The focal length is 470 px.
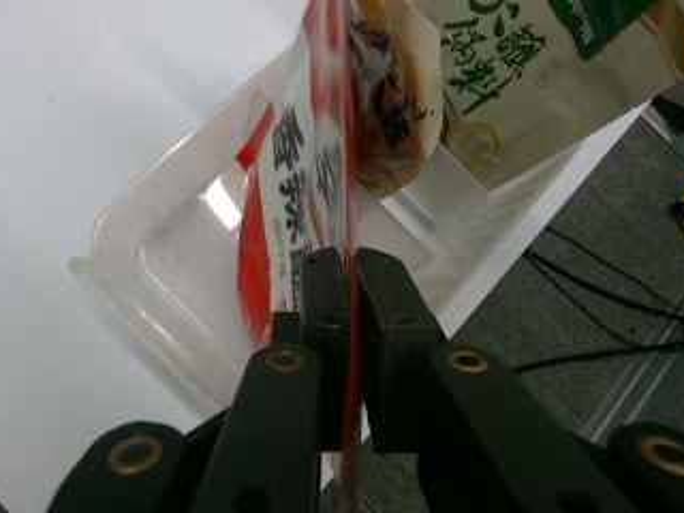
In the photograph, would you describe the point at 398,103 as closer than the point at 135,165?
Yes

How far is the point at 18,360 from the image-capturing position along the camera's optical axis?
0.779 ft

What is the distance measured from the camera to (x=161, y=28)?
0.946 feet

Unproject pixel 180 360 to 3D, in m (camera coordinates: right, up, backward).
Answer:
(-0.091, -0.059, -0.257)

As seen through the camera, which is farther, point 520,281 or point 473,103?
point 520,281

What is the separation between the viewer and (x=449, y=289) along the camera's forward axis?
256 mm

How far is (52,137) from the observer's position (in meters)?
0.261

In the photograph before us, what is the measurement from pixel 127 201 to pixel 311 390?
0.215m

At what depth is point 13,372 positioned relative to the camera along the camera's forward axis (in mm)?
236

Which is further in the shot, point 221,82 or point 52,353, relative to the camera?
point 221,82

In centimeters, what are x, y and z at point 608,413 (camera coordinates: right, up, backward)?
(57.4, -34.1, -104.6)

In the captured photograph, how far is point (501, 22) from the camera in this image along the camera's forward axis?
0.731ft

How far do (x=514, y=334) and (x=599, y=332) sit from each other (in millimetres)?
208

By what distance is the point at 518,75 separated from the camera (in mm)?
230

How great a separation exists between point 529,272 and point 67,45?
3.233 ft

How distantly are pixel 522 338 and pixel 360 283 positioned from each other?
1.021 meters

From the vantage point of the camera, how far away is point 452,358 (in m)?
0.072
